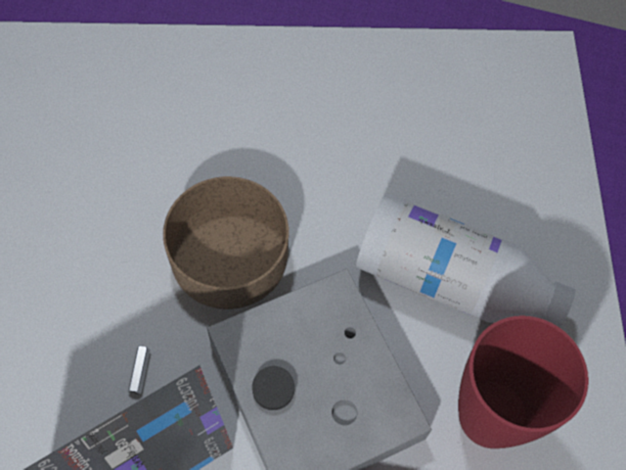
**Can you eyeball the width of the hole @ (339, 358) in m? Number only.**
0.008

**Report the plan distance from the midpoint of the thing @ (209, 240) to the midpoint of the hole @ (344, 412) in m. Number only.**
0.143

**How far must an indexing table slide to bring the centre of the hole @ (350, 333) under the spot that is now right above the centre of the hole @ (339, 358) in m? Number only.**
0.019

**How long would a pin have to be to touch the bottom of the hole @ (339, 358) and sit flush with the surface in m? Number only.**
0.003

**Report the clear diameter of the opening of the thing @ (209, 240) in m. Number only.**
0.081

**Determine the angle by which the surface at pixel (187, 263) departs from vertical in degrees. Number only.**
90

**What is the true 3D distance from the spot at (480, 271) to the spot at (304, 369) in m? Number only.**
0.129

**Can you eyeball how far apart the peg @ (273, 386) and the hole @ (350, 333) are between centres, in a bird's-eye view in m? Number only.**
0.062

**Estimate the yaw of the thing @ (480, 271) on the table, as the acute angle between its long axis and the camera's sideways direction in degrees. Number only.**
24

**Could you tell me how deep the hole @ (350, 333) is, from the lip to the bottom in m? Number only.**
0.016

